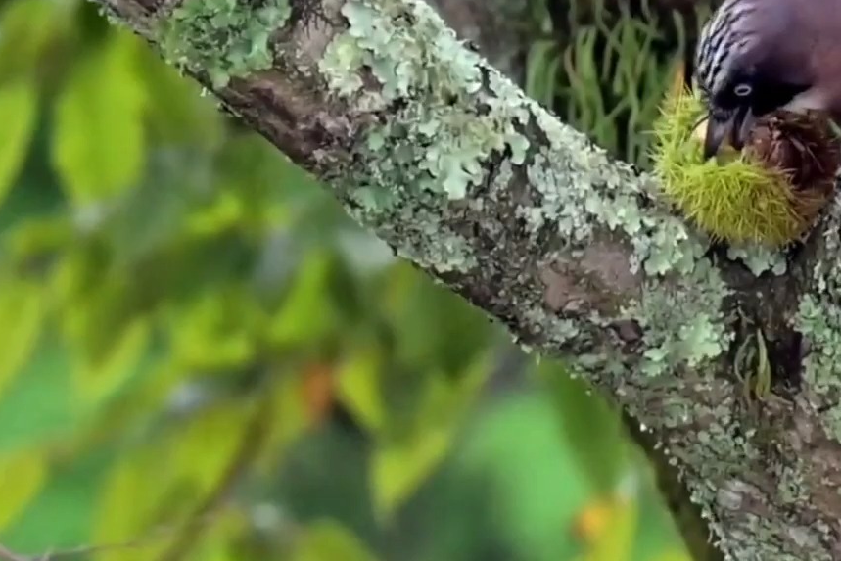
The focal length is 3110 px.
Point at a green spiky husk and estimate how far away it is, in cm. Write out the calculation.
Position in the image: (727, 181)
Opposite edges: (652, 128), (801, 236)
Apparent span = sqrt((801 - 652)^2 + (236 - 128)^2) = 184 px
True span: about 6.5 cm
Distance from the camera = focal length * true span / apparent span = 3110 * 6.5 / 184 = 109.9 cm
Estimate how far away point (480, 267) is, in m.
1.056
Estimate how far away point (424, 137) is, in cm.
102.8
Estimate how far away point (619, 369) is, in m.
1.098
